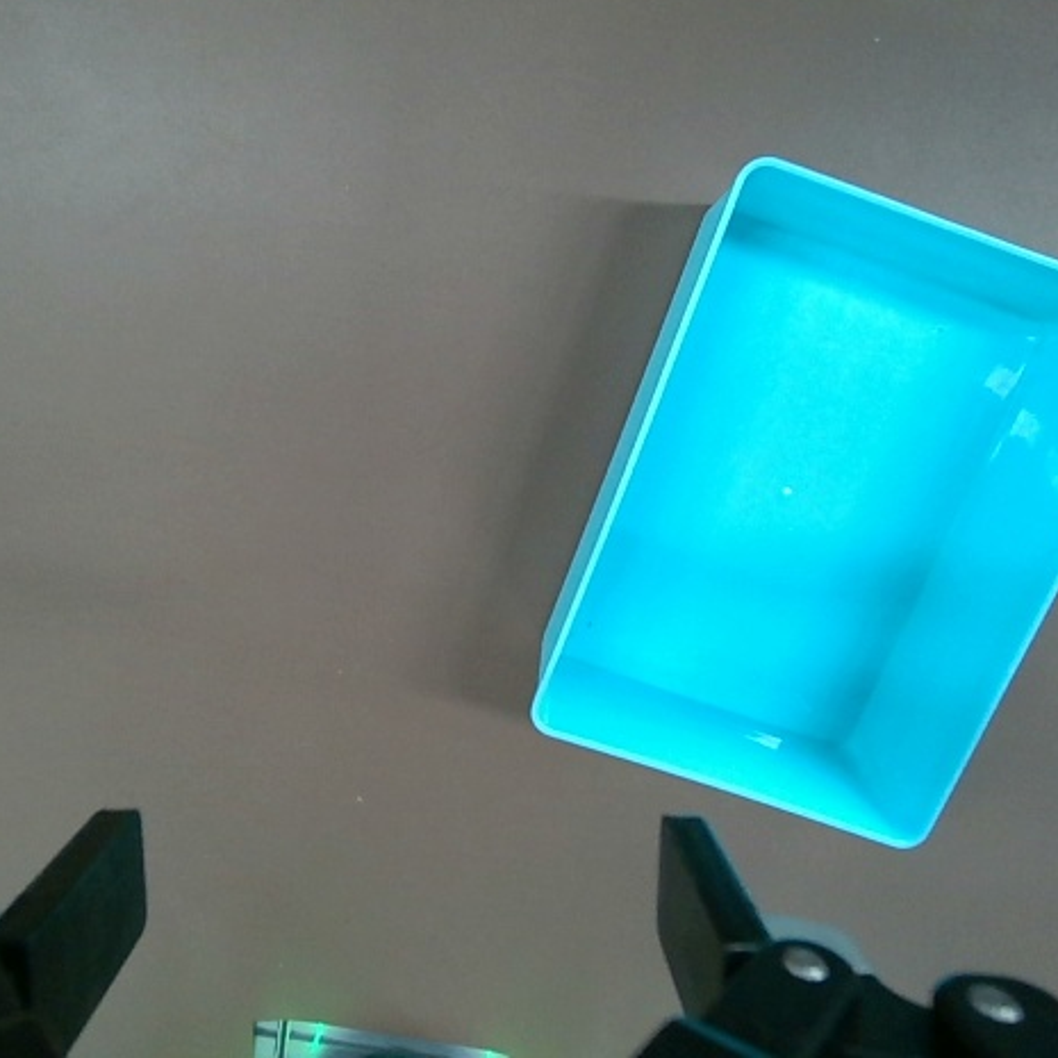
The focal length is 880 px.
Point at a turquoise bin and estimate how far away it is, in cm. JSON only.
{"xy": [829, 515], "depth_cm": 56.2}
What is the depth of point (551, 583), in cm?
58.1
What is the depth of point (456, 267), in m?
0.54
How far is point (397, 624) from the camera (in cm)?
59.2
